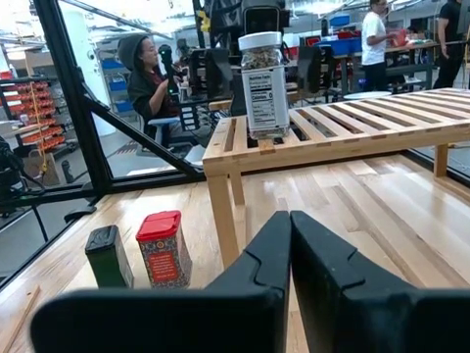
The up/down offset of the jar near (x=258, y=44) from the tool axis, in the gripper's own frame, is sixty-eight millimetres up.
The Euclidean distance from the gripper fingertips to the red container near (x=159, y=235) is two hundred eighty-nine millimetres.
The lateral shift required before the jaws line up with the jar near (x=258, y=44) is twelve millimetres left.
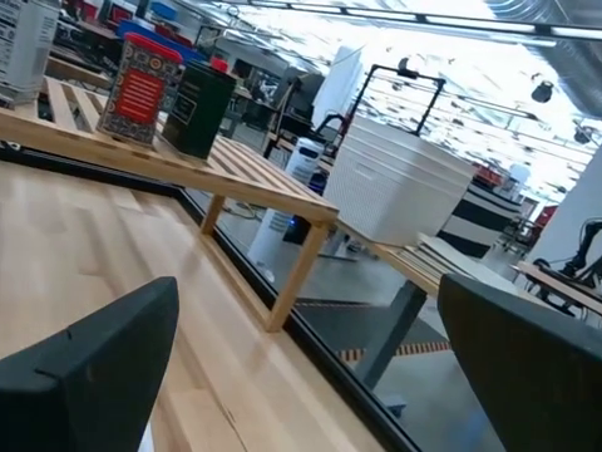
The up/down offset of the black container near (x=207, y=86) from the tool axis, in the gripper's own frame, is forty-four millimetres up.
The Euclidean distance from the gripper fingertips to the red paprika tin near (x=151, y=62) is two hundred eighty-three millimetres.
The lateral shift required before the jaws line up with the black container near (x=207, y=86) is sixty-six millimetres left.
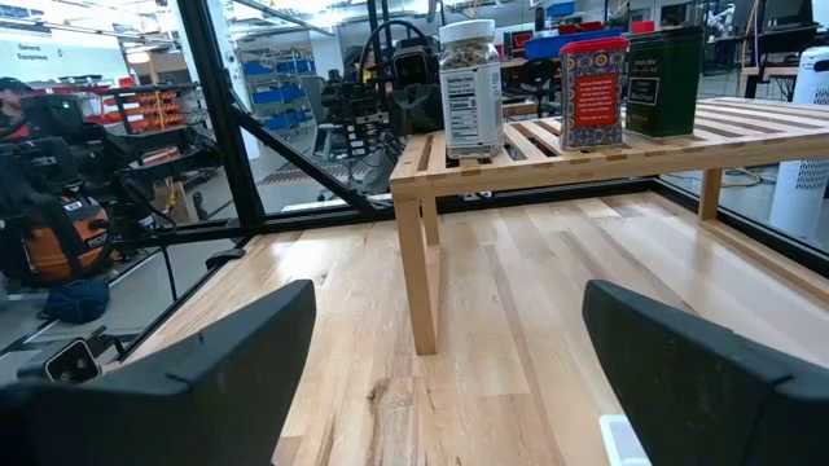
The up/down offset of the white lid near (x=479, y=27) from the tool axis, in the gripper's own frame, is ninety millimetres up.
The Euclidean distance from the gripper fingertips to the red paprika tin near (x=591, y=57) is two hundred eighty-five millimetres.
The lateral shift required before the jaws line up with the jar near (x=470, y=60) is thirty-four millimetres right.
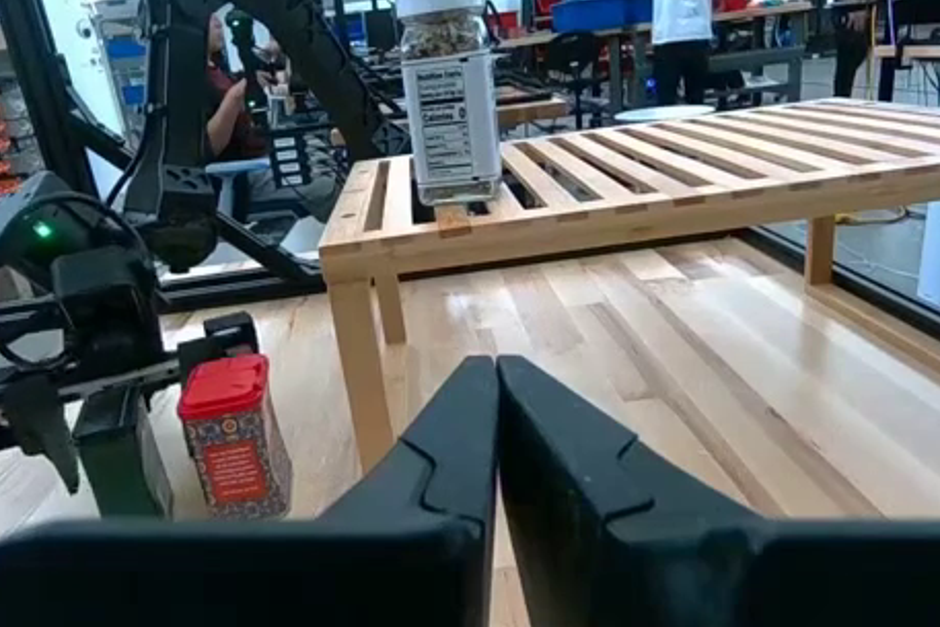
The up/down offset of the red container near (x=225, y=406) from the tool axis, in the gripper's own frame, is one hundred thirty-five millimetres down.
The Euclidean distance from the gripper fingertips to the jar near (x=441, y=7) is two hundred seventy-nine millimetres.
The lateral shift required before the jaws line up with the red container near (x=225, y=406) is one hundred twenty-five millimetres left.
